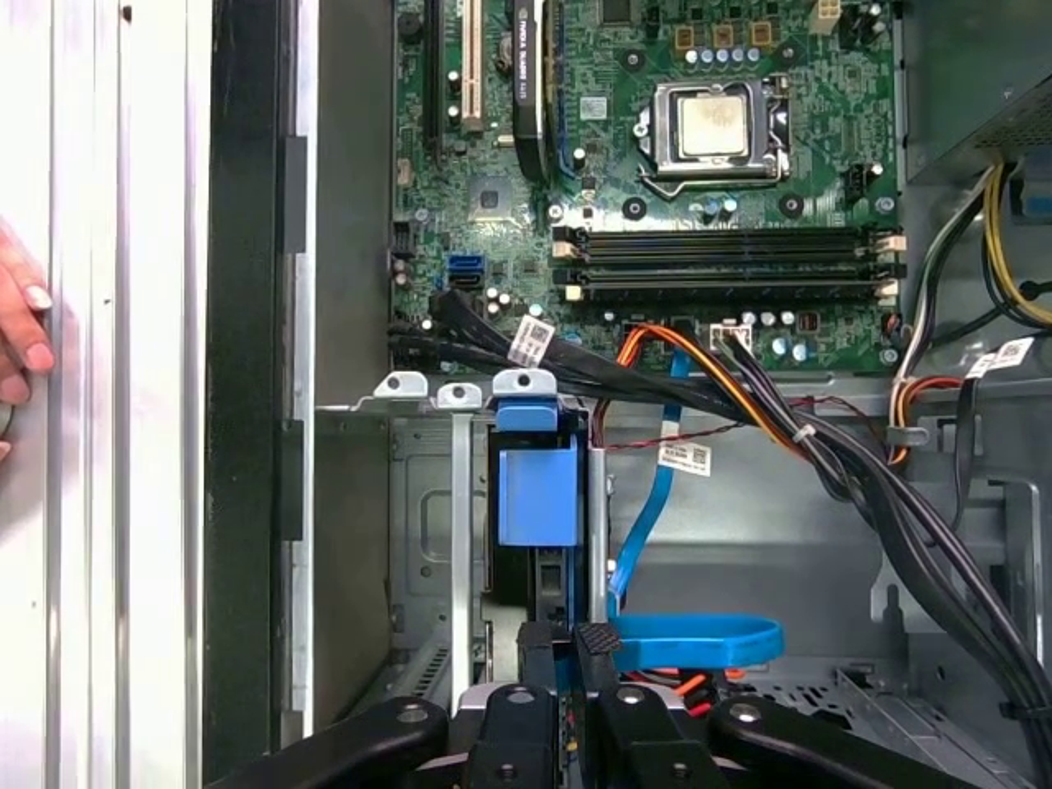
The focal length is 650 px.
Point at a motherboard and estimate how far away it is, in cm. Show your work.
Location: (615, 165)
Edge pixels: (396, 186), (896, 186)
Apparent size = 896 - 396 = 500 px
True size ≈ 24.4 cm
Distance from the camera = focal length · true size / apparent size = 650 · 24.4 / 500 = 31.7 cm
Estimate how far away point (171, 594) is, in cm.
35.2
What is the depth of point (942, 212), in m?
0.317
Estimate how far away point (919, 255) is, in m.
0.315
